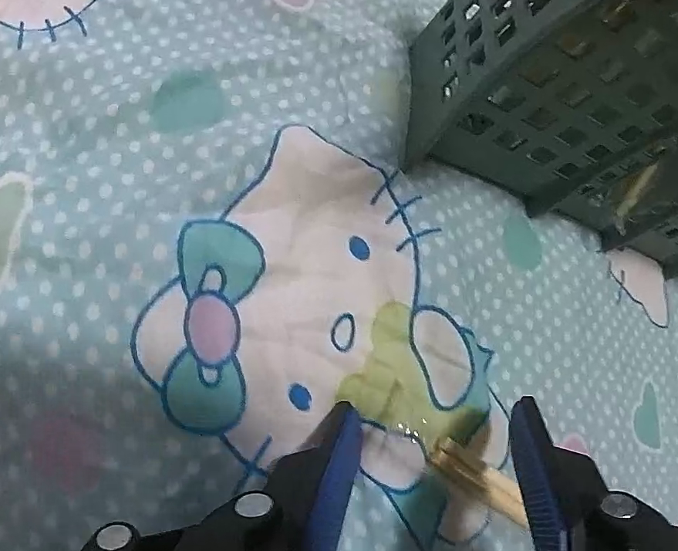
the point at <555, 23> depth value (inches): 3.7
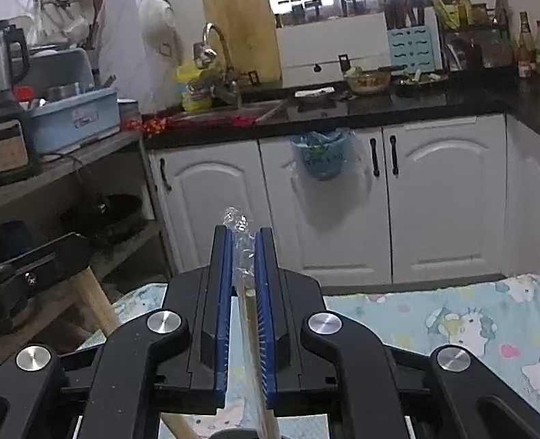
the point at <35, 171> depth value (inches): 38.5
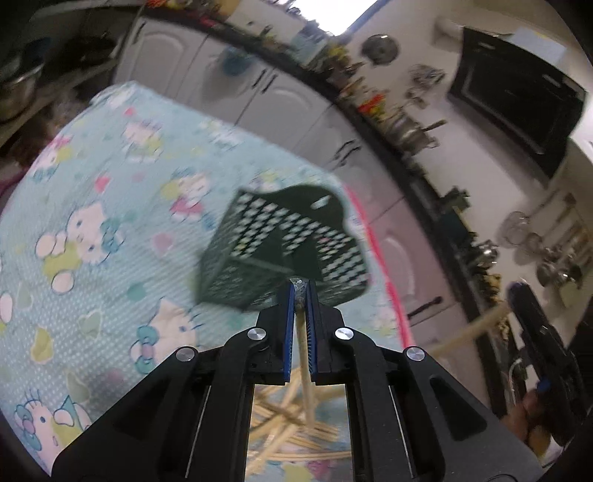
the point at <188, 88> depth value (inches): 36.6
